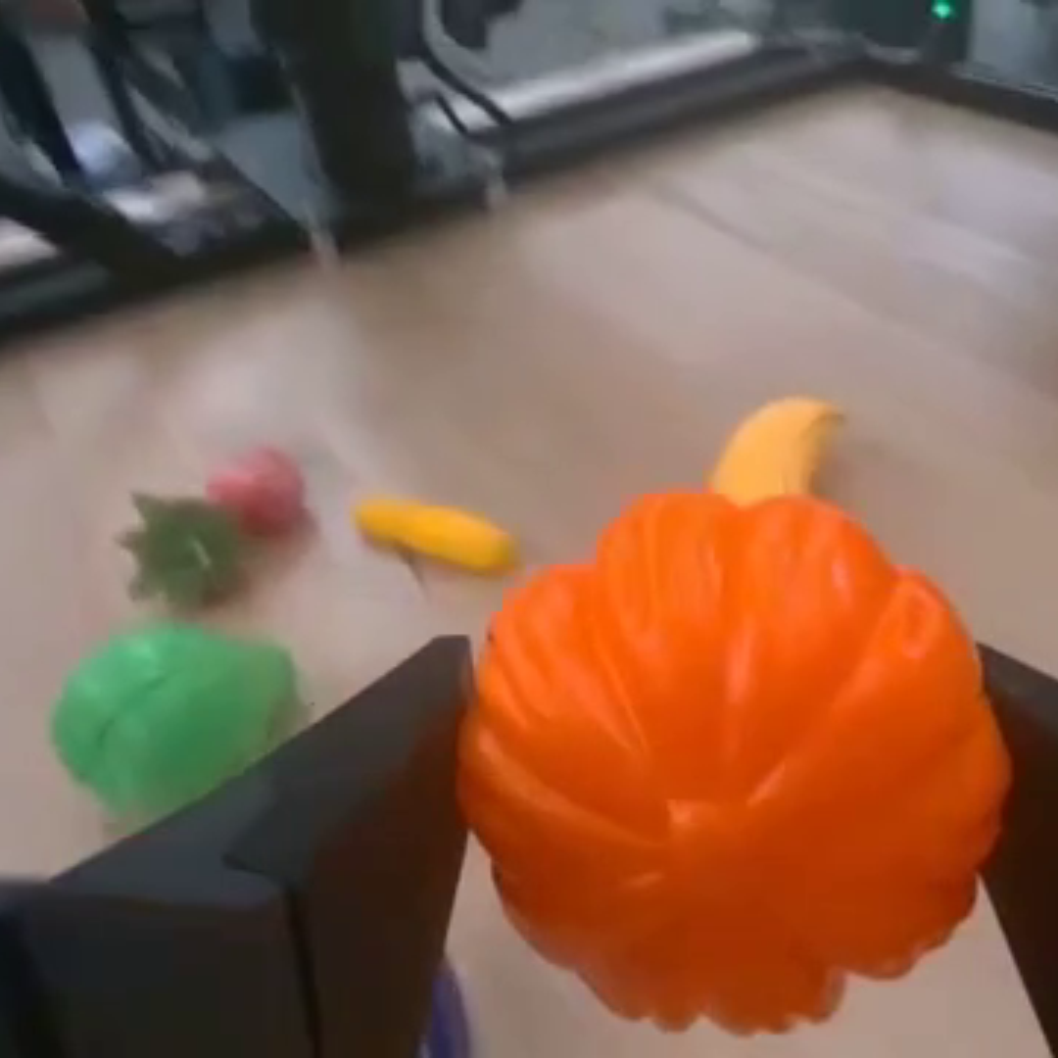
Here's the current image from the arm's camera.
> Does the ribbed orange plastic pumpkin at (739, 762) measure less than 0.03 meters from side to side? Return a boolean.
false
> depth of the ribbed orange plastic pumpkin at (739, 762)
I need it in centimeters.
Measured from the camera, the ribbed orange plastic pumpkin at (739, 762) is 7.5 centimeters away.
